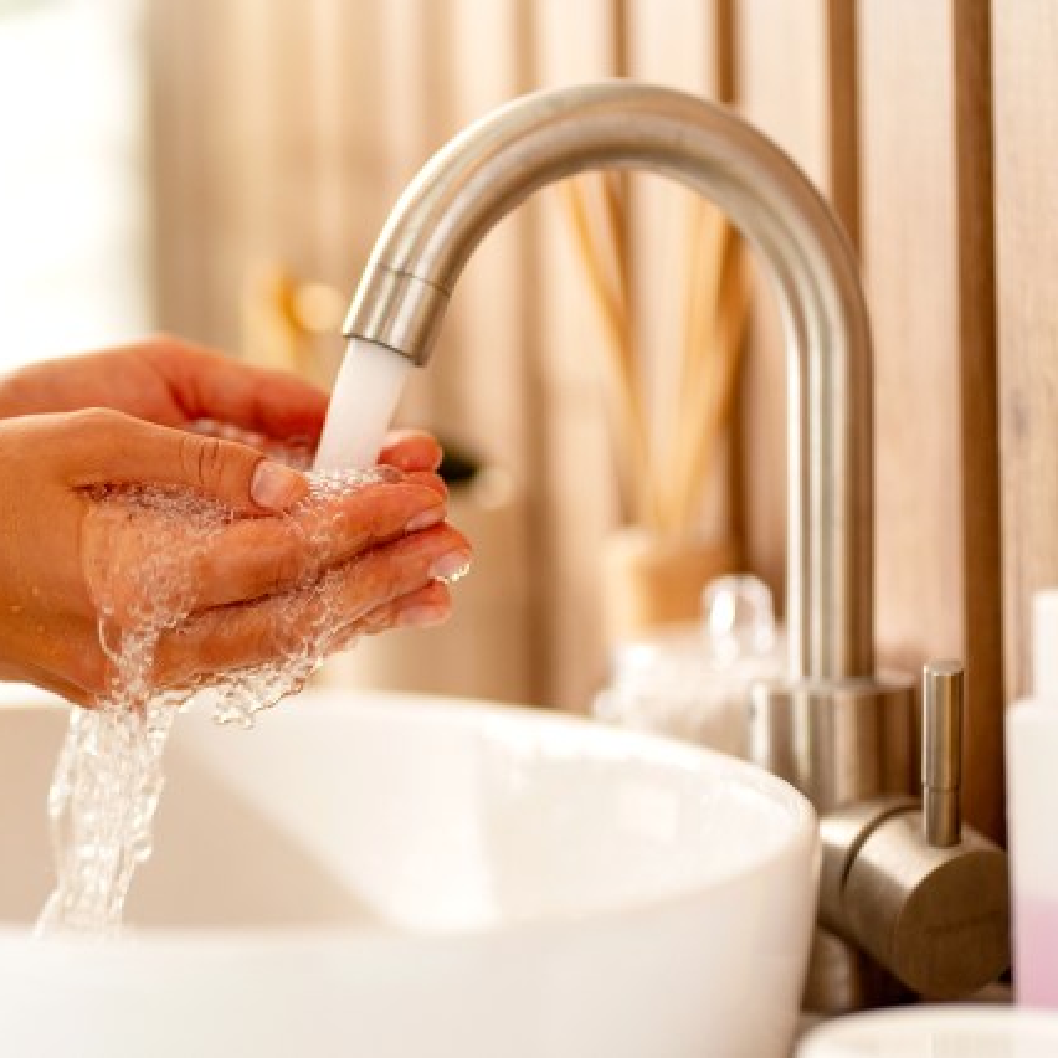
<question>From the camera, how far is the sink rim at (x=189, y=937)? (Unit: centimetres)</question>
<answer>approximately 72.6 cm</answer>
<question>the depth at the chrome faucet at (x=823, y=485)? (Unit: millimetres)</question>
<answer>approximately 945 mm</answer>
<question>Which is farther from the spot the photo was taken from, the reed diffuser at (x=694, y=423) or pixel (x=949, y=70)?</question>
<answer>the reed diffuser at (x=694, y=423)</answer>
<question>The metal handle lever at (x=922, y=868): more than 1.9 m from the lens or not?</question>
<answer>no</answer>
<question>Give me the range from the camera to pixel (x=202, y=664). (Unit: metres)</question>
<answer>approximately 0.872 m</answer>
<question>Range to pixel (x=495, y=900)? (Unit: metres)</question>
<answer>approximately 0.986 m</answer>
